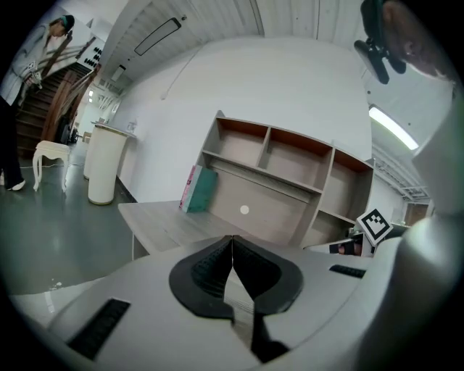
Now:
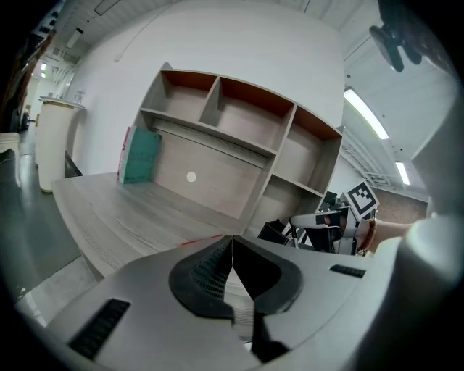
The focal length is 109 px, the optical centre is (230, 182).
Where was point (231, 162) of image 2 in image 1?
[280, 198]
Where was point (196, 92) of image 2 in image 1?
[246, 136]
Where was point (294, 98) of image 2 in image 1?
[329, 136]
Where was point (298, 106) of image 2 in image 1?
[336, 149]
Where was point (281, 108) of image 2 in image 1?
[321, 150]
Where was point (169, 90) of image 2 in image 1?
[222, 133]
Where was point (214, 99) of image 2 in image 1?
[266, 146]
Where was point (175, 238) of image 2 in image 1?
hidden
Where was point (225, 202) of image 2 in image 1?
[274, 233]
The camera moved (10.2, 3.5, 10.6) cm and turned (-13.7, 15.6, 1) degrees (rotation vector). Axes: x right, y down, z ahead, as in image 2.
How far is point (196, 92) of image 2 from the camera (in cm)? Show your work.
Match in image 1: (246, 136)
Lens distortion: too large to triangulate
Depth ≈ 44.7 cm
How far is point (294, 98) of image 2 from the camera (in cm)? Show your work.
Match in image 1: (329, 136)
Lens distortion: too large to triangulate
Depth ≈ 41.8 cm
